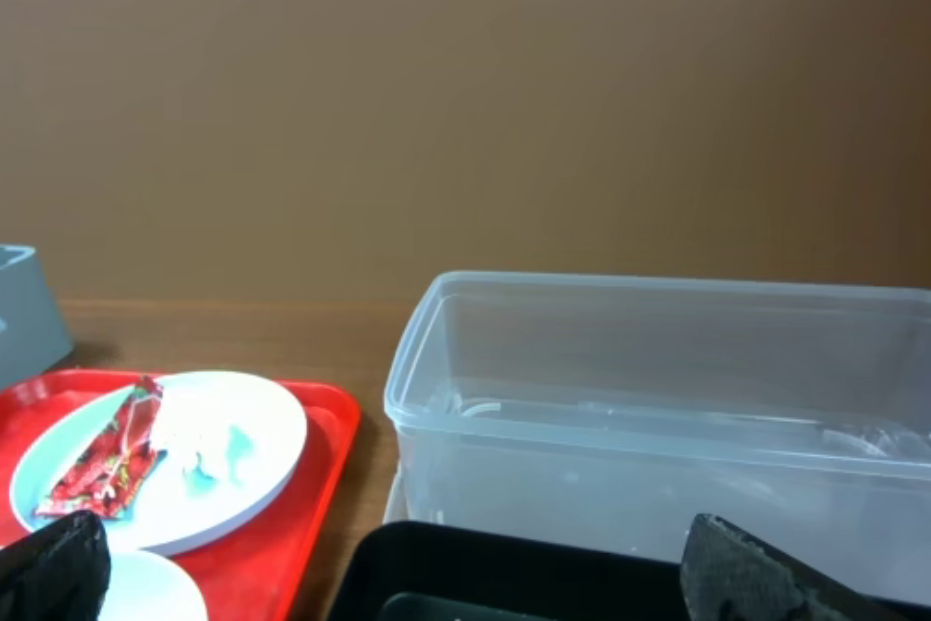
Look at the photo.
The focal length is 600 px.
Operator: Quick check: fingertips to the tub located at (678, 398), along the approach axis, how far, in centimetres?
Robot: 29.4 centimetres.
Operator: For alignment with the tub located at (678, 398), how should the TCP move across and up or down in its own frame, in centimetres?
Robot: Right 20.0 centimetres, down 15.5 centimetres.
